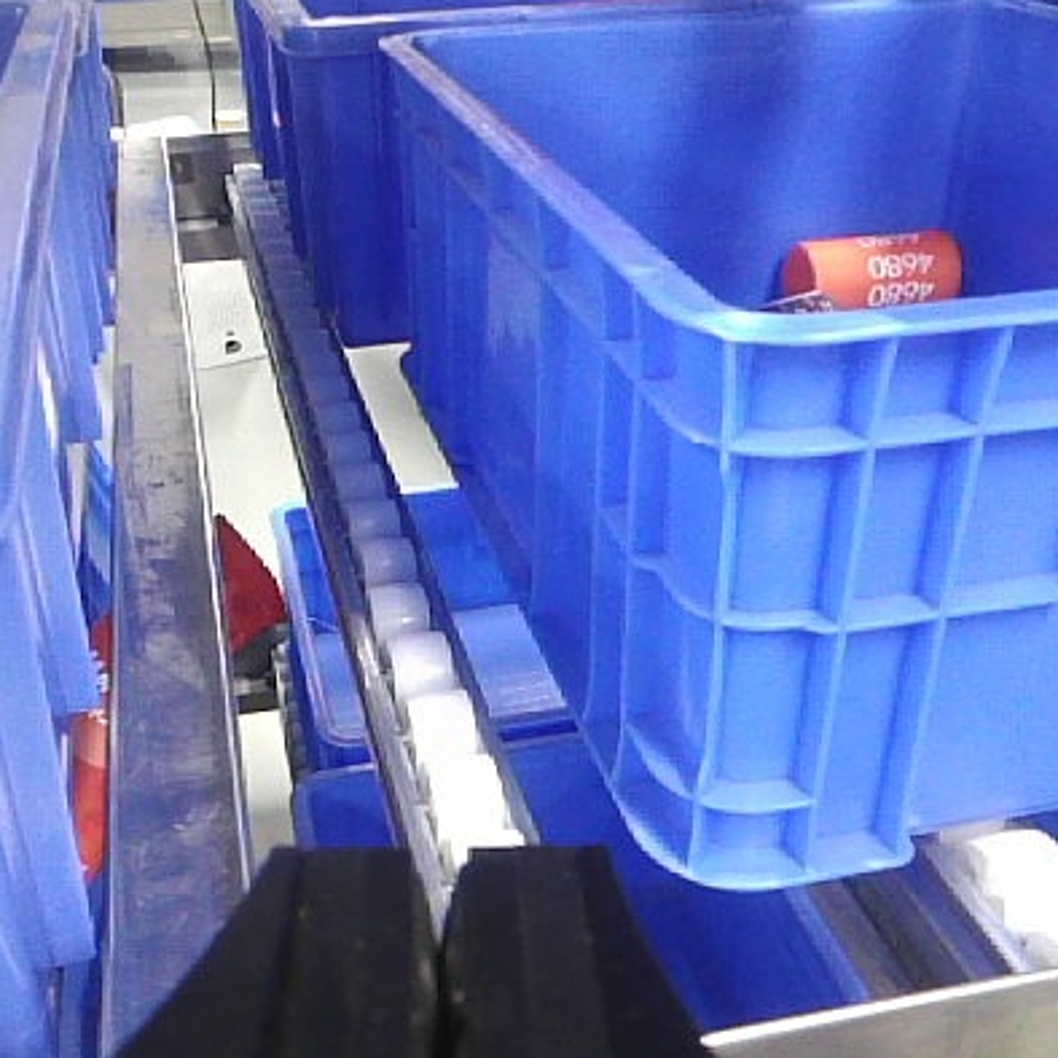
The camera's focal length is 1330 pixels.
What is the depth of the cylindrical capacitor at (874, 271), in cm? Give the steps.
Real size: about 9.0 cm
Opposite edges: (781, 278), (961, 265)
Size in the image = sqrt((961 - 781)^2 + (278 - 265)^2) = 180 px
Distance = focal length * real size / size in the image = 1330 * 9.0 / 180 = 66.5 cm
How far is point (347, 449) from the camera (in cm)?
59.1
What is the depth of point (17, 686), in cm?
25.5
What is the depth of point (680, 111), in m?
0.647
